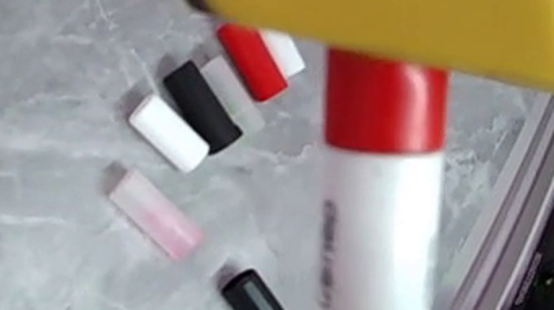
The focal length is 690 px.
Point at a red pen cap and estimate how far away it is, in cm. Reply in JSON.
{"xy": [384, 101], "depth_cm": 7.4}
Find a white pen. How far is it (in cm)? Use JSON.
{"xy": [376, 307], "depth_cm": 7.9}
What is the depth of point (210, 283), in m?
0.27
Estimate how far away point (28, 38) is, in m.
0.25
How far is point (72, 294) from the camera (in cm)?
22.9
